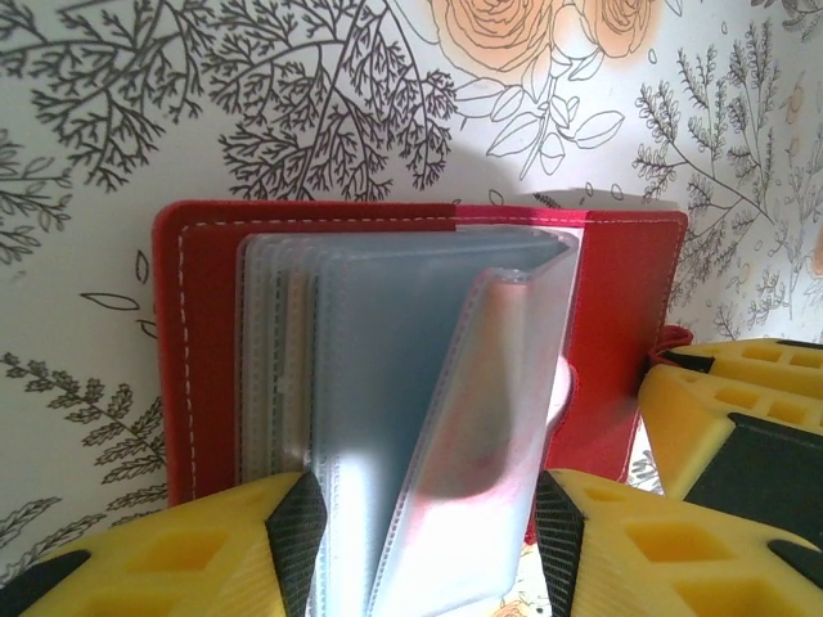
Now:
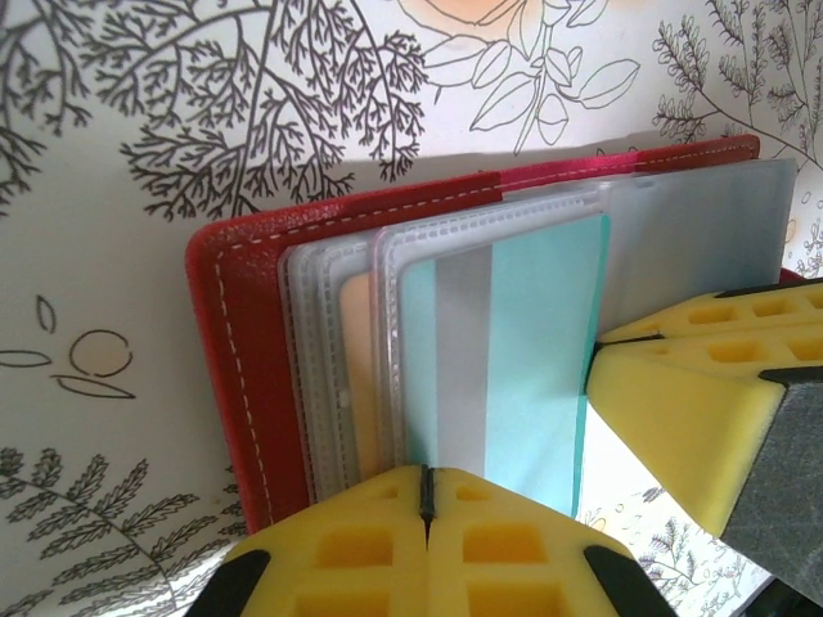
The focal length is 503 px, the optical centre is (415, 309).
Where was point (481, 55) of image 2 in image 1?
[499, 96]
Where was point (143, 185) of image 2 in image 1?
[231, 170]
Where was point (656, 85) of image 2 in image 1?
[637, 135]
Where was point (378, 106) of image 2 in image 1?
[417, 127]
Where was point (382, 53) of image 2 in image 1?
[424, 85]
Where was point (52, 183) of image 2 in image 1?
[165, 160]
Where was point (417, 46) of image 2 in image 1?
[451, 83]
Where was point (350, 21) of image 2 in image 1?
[402, 58]
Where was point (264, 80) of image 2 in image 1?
[333, 97]
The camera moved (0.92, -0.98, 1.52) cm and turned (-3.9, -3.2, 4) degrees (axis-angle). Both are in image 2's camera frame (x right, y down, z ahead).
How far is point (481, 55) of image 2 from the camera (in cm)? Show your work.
Match in image 1: (499, 96)
Lens distortion: small
With the camera's turn undone = (499, 96) rotated by (3.9, 3.2, -4) degrees = (514, 45)
Parallax in x = 514 - 481 = 33 px
Pixels from centre = 514 - 415 = 99 px
Depth = (focal length * move right - pixels from centre * move ahead) / parallax = (503 * 0.92 - 99 * 1.52) / 33 = (462.76 - 150.48) / 33 = 312.28 / 33 = 9.5 cm
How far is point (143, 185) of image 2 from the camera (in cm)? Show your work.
Match in image 1: (231, 170)
Lens distortion: small
With the camera's turn undone = (231, 170) rotated by (3.9, 3.2, -4) degrees = (248, 148)
Parallax in x = 248 - 143 = 105 px
Pixels from centre = 248 - 415 = -167 px
Depth = (focal length * move right - pixels from centre * move ahead) / parallax = (503 * 0.92 - (-167) * 1.52) / 105 = (462.76 - (-253.84)) / 105 = 716.6 / 105 = 6.8 cm
